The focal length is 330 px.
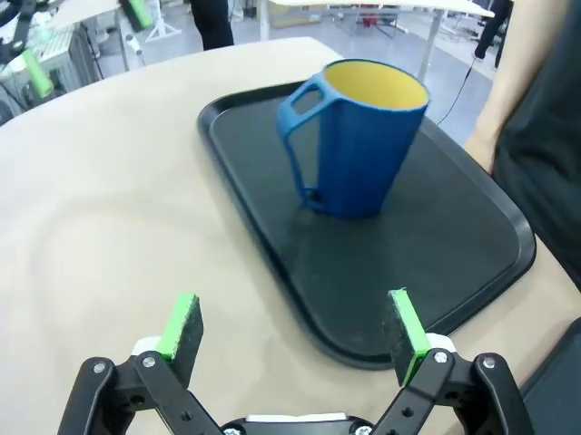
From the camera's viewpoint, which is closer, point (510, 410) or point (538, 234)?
point (510, 410)

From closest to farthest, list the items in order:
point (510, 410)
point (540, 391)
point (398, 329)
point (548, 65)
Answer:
point (510, 410), point (398, 329), point (540, 391), point (548, 65)

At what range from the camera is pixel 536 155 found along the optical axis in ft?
1.028

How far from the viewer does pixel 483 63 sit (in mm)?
2784

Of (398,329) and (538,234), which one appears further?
(538,234)

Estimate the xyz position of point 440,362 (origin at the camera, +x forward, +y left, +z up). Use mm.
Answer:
(86, -45, -41)

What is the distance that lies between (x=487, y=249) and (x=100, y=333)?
1.119ft

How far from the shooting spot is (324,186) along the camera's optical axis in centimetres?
26.7

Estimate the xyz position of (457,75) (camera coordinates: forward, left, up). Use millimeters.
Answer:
(2456, -1493, 1354)

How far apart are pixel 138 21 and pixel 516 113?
1.470ft

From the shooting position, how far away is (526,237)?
0.898ft

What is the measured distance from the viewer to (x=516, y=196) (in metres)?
0.335

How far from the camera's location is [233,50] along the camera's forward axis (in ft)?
1.634

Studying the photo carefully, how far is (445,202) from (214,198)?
224 millimetres

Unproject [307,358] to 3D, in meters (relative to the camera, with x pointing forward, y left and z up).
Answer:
(0.212, -0.011, -0.090)

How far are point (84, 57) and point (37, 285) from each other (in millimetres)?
1816

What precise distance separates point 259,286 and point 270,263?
0.020 metres

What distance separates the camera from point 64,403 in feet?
0.563

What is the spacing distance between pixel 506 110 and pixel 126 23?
128.5 cm

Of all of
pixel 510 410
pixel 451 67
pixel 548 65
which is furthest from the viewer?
pixel 451 67

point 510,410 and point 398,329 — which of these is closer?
point 510,410

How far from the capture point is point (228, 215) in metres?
0.283

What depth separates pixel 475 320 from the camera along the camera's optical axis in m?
0.233
